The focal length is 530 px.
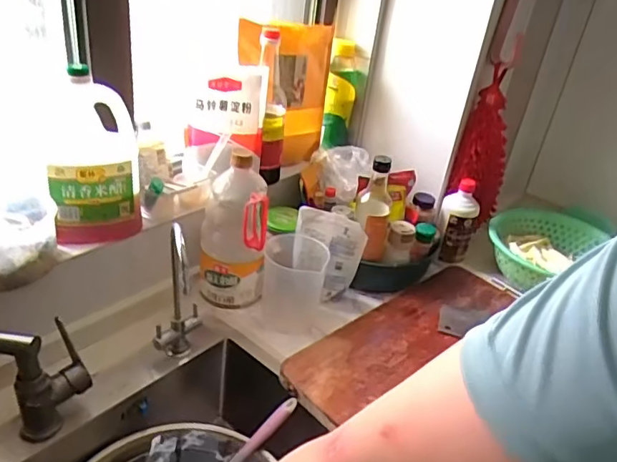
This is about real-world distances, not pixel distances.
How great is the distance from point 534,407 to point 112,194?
0.681 meters

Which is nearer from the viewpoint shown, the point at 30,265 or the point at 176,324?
the point at 30,265

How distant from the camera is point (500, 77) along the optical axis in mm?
1038

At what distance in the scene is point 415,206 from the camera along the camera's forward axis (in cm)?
108.5

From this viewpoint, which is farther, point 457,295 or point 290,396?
point 457,295

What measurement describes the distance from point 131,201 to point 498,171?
776mm

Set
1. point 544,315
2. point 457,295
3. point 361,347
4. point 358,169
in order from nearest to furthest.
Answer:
1. point 544,315
2. point 361,347
3. point 457,295
4. point 358,169

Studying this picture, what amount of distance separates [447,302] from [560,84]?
0.603 meters

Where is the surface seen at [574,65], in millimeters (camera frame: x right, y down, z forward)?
(601, -374, 1207)

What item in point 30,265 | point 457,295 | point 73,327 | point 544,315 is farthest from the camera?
point 457,295

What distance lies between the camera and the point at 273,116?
1.025m

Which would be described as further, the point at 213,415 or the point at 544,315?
the point at 213,415

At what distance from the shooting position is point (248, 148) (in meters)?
0.996

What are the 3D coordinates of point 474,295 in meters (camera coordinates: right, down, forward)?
(0.320, 0.125, 1.028)

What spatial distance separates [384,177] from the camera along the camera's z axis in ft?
3.142

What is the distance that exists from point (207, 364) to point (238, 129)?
1.405 feet

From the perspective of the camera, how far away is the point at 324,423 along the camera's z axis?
756 mm

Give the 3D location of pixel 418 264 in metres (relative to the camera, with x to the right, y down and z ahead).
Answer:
(0.209, 0.063, 1.018)

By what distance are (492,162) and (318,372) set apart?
616 mm

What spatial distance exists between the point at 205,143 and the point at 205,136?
0.59 inches

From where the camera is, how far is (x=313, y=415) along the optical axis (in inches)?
30.31

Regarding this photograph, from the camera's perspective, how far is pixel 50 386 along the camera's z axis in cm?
67.0

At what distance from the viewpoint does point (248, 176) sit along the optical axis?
33.52 inches
